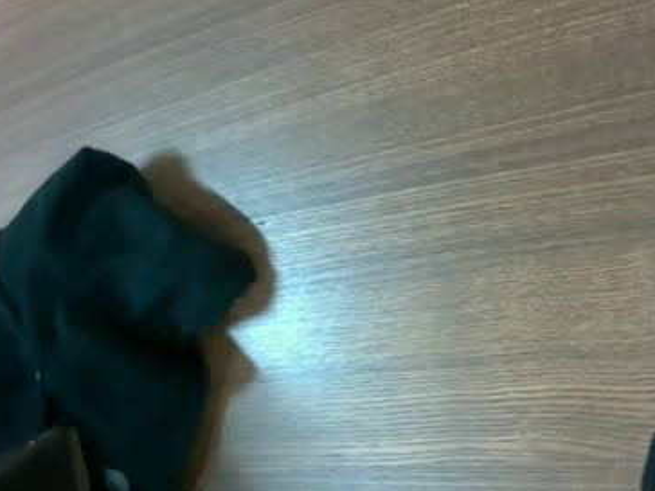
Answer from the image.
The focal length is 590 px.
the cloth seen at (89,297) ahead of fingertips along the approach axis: 24 centimetres
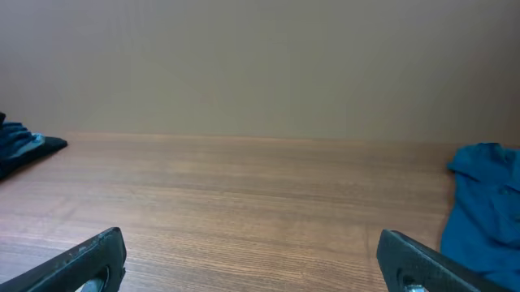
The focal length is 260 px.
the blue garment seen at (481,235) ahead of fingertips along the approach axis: 17 centimetres
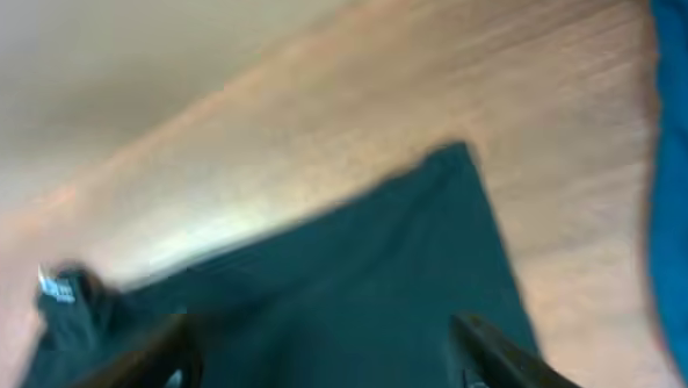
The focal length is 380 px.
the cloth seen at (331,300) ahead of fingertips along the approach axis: 19 centimetres
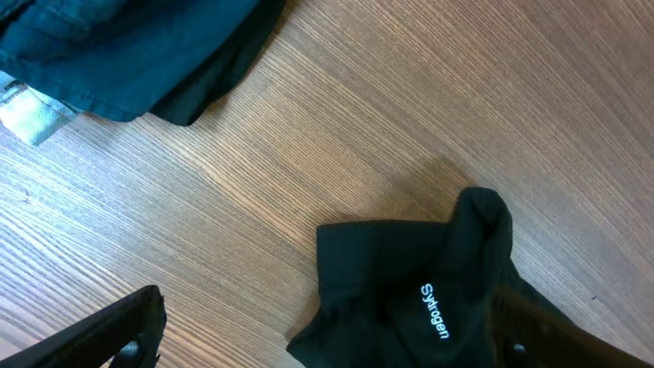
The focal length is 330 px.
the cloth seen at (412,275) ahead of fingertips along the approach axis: 17 centimetres
